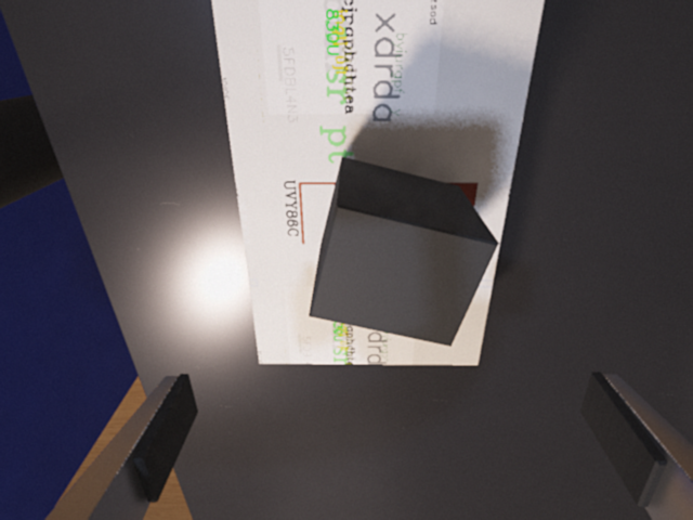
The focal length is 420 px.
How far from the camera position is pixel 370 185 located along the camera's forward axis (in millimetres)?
199

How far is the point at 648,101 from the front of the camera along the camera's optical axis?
0.937 ft

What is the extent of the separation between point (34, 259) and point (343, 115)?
0.641 m

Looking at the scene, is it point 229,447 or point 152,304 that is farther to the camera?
point 229,447

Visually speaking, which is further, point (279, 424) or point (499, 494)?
point (499, 494)

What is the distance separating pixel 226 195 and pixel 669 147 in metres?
0.324

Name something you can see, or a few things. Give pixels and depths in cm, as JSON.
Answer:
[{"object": "box", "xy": [374, 111], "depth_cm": 22.3}, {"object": "block", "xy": [400, 254], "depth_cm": 17.5}]

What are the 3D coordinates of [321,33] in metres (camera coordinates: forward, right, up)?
(0.206, -0.012, 0.111)

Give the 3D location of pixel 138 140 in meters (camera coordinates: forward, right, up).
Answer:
(0.304, -0.150, 0.086)

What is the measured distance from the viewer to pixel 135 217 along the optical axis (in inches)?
13.06

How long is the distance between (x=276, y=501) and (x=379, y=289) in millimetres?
427

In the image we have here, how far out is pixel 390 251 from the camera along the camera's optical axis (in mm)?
175

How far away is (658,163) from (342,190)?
0.858ft

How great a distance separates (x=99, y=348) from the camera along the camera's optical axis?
2.601 ft

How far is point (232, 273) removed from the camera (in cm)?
35.4

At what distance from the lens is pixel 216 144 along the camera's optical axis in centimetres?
30.4

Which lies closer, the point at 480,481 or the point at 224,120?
the point at 224,120

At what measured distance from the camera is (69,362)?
2.341 ft
